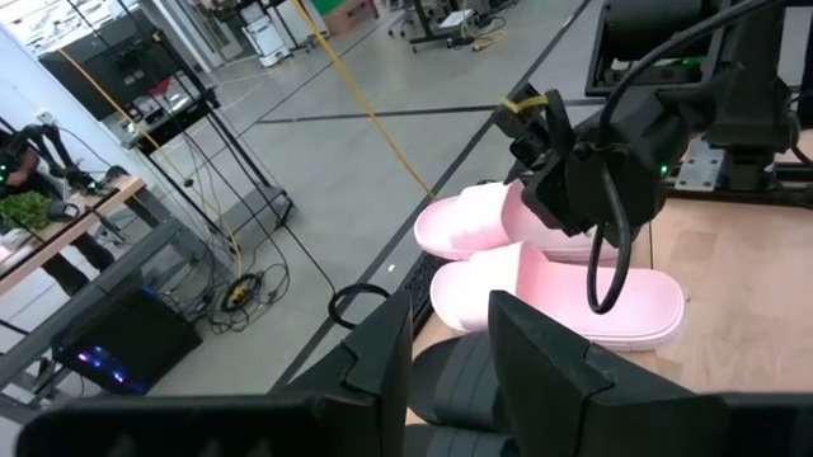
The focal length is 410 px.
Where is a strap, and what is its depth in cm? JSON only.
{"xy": [466, 389], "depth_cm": 33.7}
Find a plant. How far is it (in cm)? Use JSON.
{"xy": [23, 207], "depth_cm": 215.4}
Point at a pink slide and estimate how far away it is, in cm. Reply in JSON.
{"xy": [512, 268], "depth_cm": 41.2}
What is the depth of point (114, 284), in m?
2.17
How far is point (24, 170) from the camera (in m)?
2.21
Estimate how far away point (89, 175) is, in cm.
234.5
